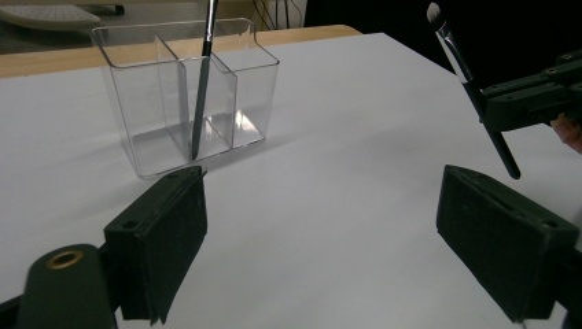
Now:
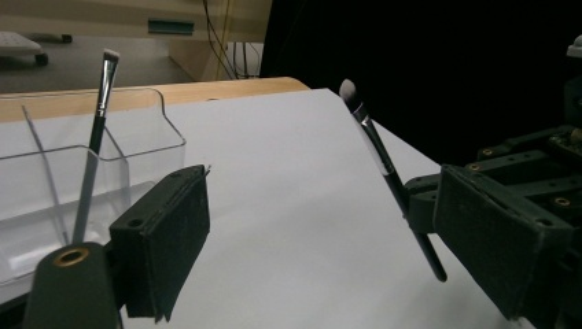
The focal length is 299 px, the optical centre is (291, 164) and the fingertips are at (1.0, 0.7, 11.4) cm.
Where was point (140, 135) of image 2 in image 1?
[234, 58]
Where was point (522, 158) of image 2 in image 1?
out of view
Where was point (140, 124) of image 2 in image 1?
[231, 50]
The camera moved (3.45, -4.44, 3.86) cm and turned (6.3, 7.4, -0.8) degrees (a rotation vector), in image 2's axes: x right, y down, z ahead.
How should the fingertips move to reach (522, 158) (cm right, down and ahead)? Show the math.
Same point in image 1: out of view, so can't triangulate
Depth ≈ 17.9 cm
Right of the camera ≈ 14.0 cm
Down from the camera ≈ -0.4 cm
Offset = (right, down, depth) - fingertips = (14.0, -0.4, 17.9) - (1.0, 0.7, 11.4) = (13.0, -1.1, 6.5) cm
Would closing now pinch that exact spot? no
